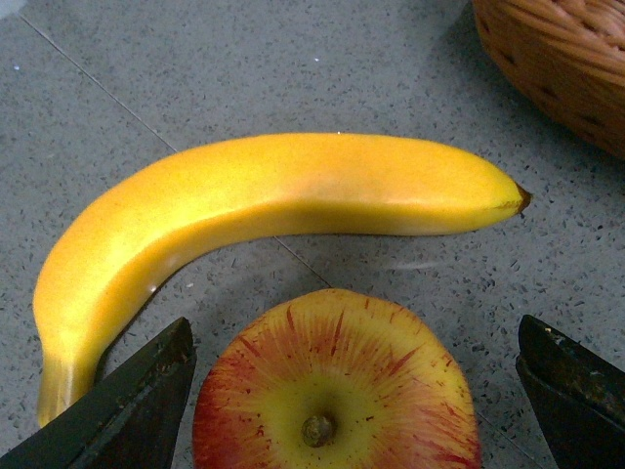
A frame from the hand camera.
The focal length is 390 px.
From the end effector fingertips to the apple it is 2.2cm.
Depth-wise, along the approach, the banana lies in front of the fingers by 5.0cm.
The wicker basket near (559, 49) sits 11.9cm from the gripper's fingertips.
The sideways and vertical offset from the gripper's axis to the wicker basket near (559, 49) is 7.6cm right and 6.0cm up.
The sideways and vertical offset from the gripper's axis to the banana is 4.5cm left and 1.3cm up.
